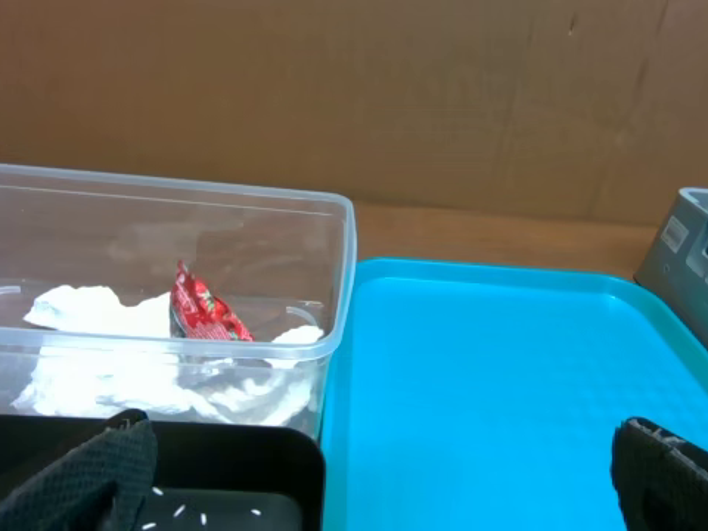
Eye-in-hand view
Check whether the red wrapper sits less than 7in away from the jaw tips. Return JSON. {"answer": false}
